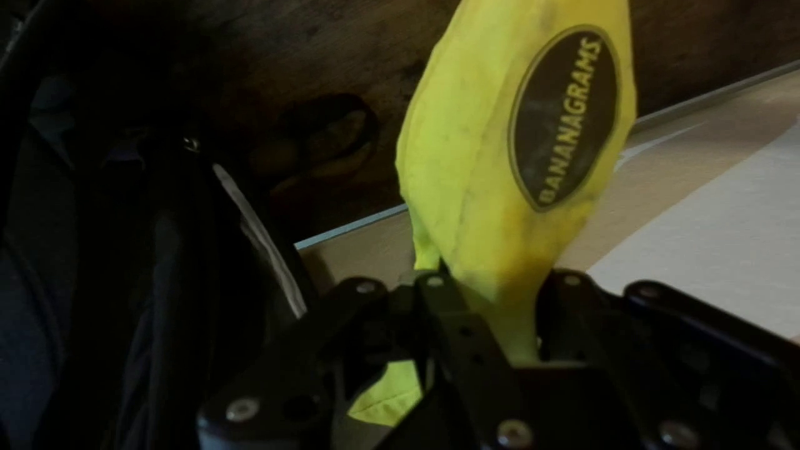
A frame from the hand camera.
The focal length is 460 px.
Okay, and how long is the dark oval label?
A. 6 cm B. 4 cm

B. 4 cm

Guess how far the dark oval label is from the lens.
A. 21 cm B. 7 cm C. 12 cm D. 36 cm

C. 12 cm

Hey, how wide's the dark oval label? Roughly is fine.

3 cm.

